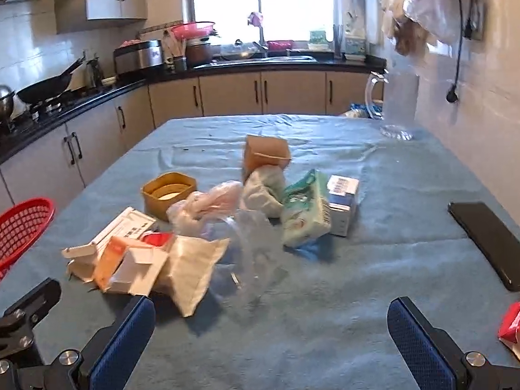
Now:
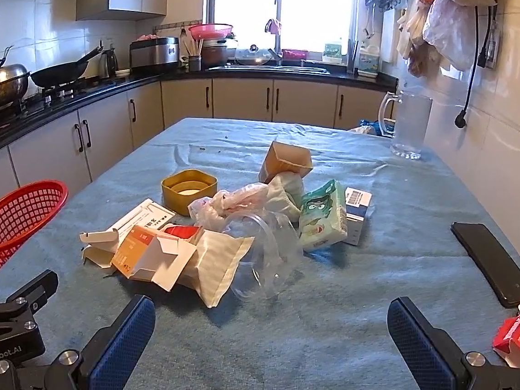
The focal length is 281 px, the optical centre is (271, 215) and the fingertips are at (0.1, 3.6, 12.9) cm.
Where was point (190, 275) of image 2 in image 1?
[166, 284]
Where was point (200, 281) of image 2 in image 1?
[175, 289]
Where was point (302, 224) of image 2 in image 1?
[284, 219]
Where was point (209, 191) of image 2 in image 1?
[187, 193]
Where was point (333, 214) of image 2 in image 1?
[314, 206]
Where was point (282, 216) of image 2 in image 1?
[258, 213]
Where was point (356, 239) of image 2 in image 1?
[345, 229]
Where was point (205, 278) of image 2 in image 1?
[179, 286]
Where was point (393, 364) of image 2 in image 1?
[386, 366]
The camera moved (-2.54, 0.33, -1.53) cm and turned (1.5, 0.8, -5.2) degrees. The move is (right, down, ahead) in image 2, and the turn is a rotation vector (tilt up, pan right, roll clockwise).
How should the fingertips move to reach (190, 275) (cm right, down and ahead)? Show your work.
In image 1: (166, 284)
Lens distortion: too large to triangulate
Depth by eye ≈ 21.9 cm
Right of the camera ≈ -6.6 cm
Down from the camera ≈ 4.9 cm
Offset = (right, down, depth) - fingertips = (-6.6, 4.9, 21.9) - (0.1, 3.6, 12.9) = (-6.7, 1.3, 9.0) cm
Would closing now pinch that exact spot? no
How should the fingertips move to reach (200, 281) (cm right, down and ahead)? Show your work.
In image 1: (175, 289)
Lens distortion: too large to triangulate
Depth by eye ≈ 21.3 cm
Right of the camera ≈ -5.6 cm
Down from the camera ≈ 5.2 cm
Offset = (right, down, depth) - fingertips = (-5.6, 5.2, 21.3) - (0.1, 3.6, 12.9) = (-5.7, 1.6, 8.4) cm
Would closing now pinch that exact spot? no
